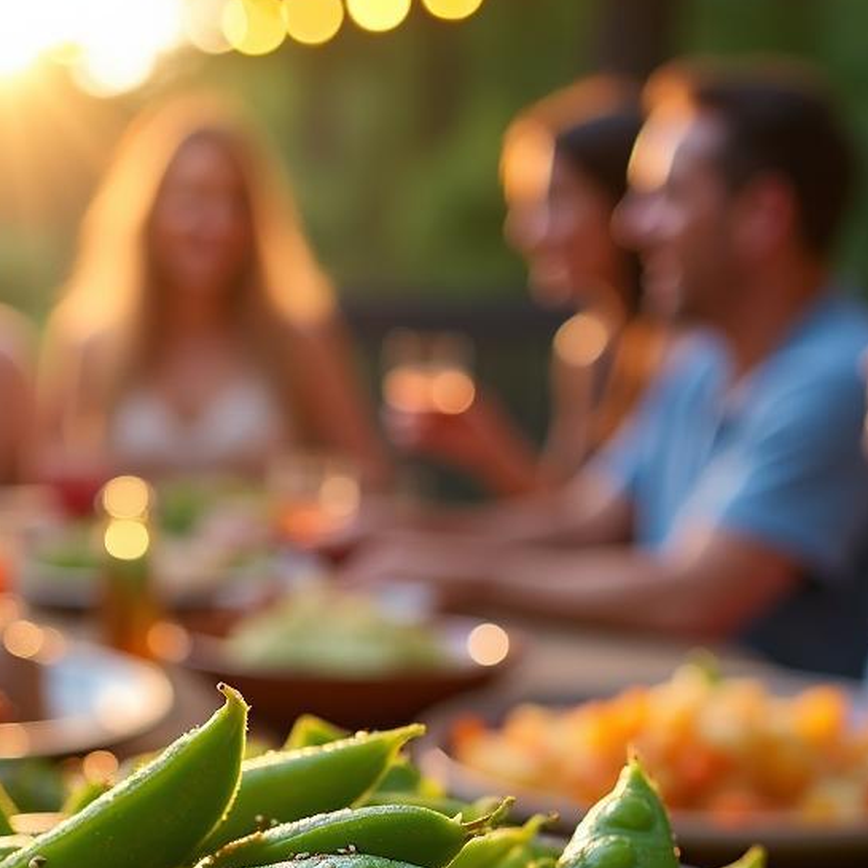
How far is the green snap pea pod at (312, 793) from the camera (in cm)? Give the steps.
Endpoints: (204, 850), (422, 728)
Actual span: about 7.9 cm
Span in pixels = sqrt((422 - 204)^2 + (850 - 728)^2) = 250 px
Focal length: about 2780 px
Distance from the camera = focal length * actual span / span in pixels = 2780 * 7.9 / 250 = 87.8 cm
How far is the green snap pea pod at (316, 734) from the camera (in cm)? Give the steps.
Endpoints: (283, 745), (350, 735)
Actual span: about 2.4 cm
Span in pixels = sqrt((350 - 283)^2 + (745 - 735)^2) = 68 px
Distance from the camera = focal length * actual span / span in pixels = 2780 * 2.4 / 68 = 98.1 cm
